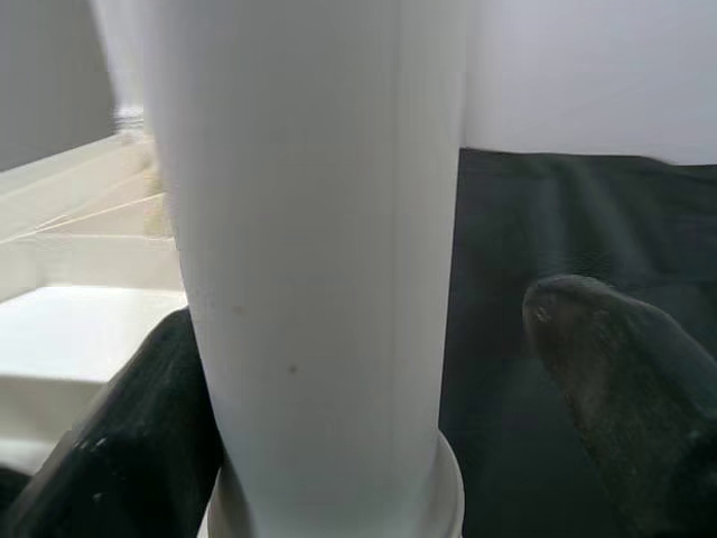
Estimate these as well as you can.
From the camera's viewpoint, the closer of the spot at column 687, row 362 and the spot at column 54, row 294 is the spot at column 687, row 362.
Straight-line distance, the spot at column 54, row 294 to the spot at column 323, row 408: 24.8 centimeters.
Comparing the spot at column 551, row 332 and the spot at column 248, row 437, the smaller distance from the camera belongs to the spot at column 248, row 437.
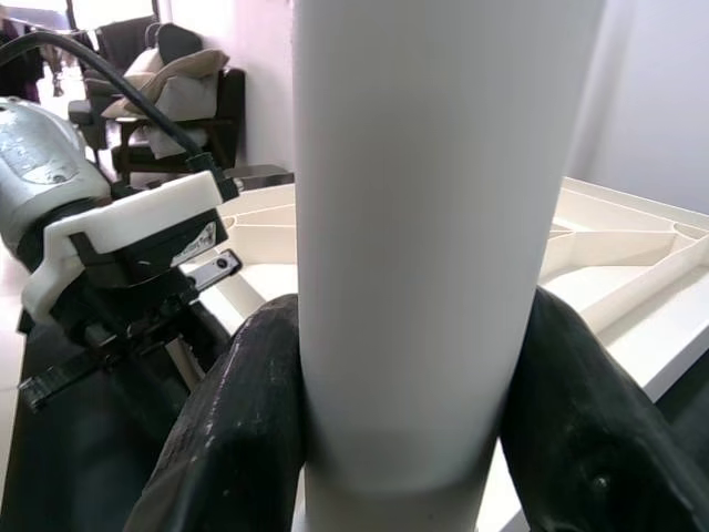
From the camera's viewpoint, the closer of the spot at column 429, row 431 and the spot at column 137, row 212 is the spot at column 429, row 431.
Straight-line distance, the spot at column 301, row 254 to the spot at column 429, row 431: 3.1 centimeters.
Comparing the spot at column 34, row 216 and the spot at column 184, row 187, the smaller distance from the camera belongs to the spot at column 184, row 187.
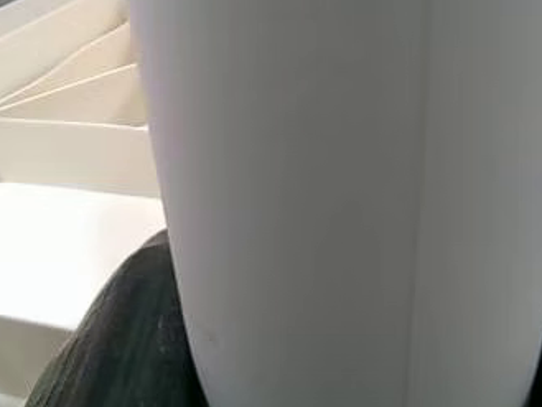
From the camera's viewpoint, the closer of the spot at column 61, row 66 and the spot at column 460, row 384 is the spot at column 460, row 384.
Straight-line distance, the spot at column 163, row 332 to the spot at column 460, row 384: 2.7 centimeters.
Comparing the spot at column 401, row 360 and the spot at column 130, row 129, the smaller distance from the camera belongs to the spot at column 401, row 360.
